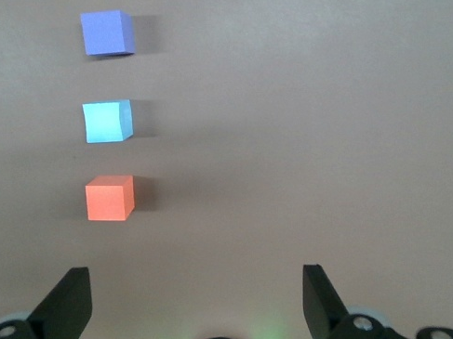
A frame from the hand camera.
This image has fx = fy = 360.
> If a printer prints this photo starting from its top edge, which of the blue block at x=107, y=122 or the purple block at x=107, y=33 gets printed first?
the purple block
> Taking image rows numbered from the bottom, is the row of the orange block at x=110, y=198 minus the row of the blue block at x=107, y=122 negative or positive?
negative
